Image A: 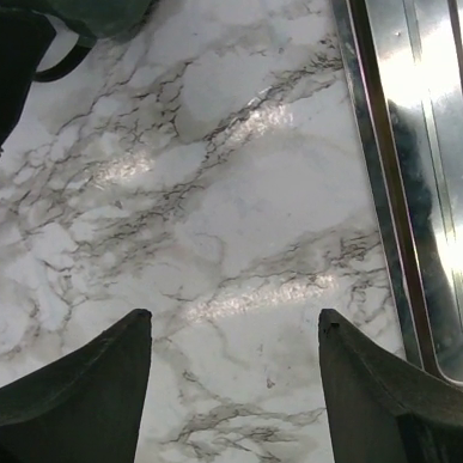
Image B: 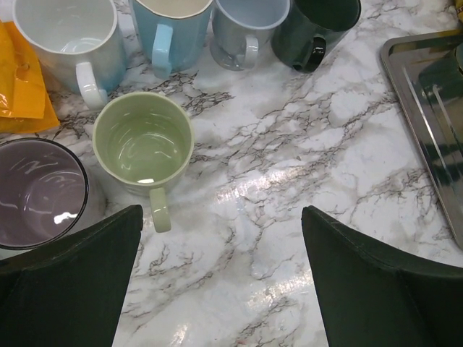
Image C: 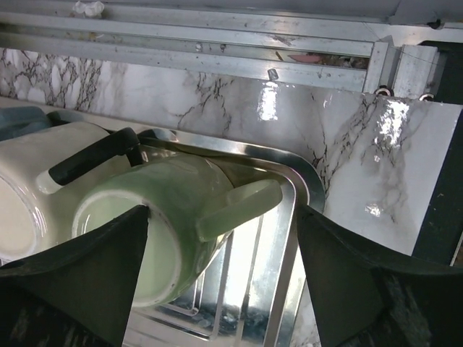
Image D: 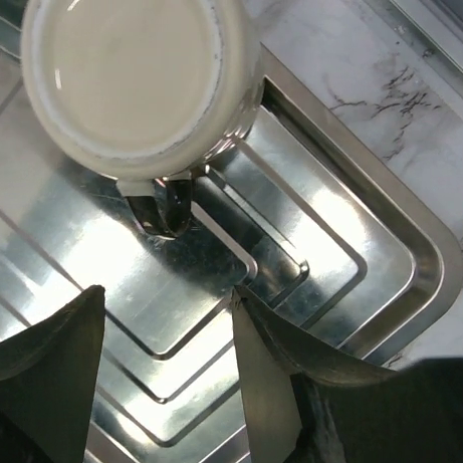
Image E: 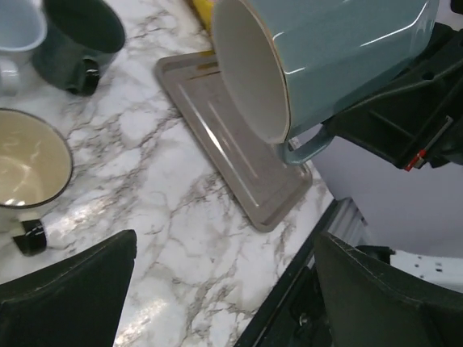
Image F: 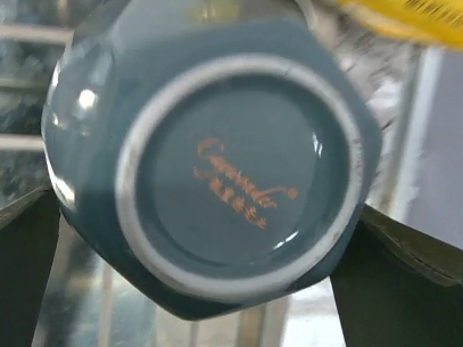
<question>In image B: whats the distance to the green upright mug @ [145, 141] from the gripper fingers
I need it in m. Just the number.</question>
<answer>0.216</answer>
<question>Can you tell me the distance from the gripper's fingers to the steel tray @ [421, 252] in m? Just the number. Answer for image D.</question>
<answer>0.155</answer>
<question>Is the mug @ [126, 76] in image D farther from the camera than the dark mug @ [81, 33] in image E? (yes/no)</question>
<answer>no</answer>
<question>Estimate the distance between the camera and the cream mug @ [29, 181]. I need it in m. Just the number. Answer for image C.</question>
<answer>0.164</answer>
